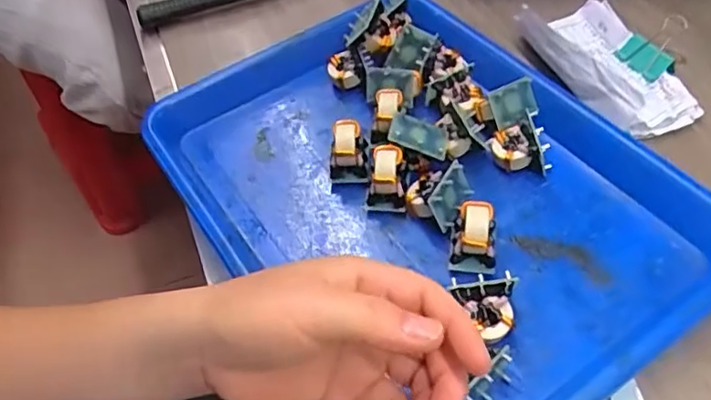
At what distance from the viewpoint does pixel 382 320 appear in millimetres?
230

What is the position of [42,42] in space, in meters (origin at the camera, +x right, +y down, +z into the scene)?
(-0.436, -0.219, 0.819)

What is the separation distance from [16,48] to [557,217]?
2.765 ft

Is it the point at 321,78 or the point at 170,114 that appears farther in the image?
the point at 321,78

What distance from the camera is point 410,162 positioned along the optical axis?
0.391m

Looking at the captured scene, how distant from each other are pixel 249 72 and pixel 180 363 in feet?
0.829

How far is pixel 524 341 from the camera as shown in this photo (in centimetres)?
32.3

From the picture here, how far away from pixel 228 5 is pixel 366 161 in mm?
232

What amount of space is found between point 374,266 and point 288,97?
0.766 ft

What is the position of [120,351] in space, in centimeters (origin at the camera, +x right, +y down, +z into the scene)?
(-10.6, 6.8, 26.4)

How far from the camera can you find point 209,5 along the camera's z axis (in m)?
0.525

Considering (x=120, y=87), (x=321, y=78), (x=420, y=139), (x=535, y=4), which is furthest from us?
(x=120, y=87)

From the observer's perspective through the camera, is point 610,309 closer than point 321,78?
Yes

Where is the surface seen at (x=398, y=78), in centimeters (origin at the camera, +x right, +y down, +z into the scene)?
(3.1, -8.6, 41.7)

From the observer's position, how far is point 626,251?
348 mm

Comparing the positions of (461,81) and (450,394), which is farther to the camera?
(461,81)

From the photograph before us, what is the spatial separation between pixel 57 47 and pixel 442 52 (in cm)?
62.9

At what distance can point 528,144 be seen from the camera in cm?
38.3

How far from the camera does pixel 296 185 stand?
40.4 centimetres

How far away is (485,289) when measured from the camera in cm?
31.7

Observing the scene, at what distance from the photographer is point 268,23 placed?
0.563 m

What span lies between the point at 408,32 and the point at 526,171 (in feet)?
0.448

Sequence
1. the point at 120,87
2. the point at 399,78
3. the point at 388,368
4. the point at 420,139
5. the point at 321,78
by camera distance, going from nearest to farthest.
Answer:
1. the point at 388,368
2. the point at 420,139
3. the point at 399,78
4. the point at 321,78
5. the point at 120,87
